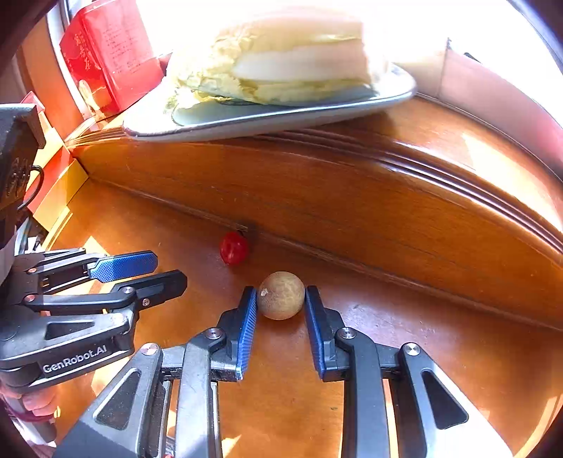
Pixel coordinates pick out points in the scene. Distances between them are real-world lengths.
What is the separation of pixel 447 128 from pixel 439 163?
4.5 cm

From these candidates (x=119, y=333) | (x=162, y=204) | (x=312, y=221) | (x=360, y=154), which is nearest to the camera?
(x=119, y=333)

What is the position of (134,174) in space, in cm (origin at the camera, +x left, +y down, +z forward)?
(16.7, -7.0, 19.8)

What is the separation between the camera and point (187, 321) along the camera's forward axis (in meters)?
0.14

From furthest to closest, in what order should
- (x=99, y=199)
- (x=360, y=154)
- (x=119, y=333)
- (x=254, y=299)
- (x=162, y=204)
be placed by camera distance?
(x=99, y=199), (x=162, y=204), (x=254, y=299), (x=360, y=154), (x=119, y=333)

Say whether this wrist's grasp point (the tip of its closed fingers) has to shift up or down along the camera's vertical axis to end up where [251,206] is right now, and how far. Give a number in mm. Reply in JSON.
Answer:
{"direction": "up", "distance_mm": 57}

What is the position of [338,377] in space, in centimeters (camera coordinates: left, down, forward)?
(-2.1, 5.2, 6.6)

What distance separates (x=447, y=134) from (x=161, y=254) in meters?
0.23

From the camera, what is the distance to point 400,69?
0.298 feet

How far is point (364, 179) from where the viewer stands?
0.300 feet

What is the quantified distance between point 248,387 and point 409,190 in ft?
0.47

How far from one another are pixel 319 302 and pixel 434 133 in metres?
0.11

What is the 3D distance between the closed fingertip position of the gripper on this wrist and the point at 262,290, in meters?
0.02

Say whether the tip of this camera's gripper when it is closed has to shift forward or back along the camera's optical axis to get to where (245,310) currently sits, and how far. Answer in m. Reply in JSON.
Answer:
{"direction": "back", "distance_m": 0.031}

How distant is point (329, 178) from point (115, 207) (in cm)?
27.8

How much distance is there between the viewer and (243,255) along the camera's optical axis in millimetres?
158

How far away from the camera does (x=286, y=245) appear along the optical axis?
0.17m

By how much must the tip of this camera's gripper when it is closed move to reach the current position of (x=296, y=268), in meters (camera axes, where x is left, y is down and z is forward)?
(-0.010, -0.013, 0.028)

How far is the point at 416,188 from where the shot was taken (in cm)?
8.1

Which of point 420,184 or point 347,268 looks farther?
point 347,268

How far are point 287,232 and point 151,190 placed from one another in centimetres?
16.5

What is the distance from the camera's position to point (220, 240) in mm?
178

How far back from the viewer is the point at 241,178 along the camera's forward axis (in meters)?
0.13

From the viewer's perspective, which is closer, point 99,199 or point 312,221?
point 312,221

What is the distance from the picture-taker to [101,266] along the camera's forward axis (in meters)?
0.11

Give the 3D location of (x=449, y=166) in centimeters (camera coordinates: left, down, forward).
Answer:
(-7.6, -3.1, 7.2)

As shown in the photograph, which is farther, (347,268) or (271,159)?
(347,268)
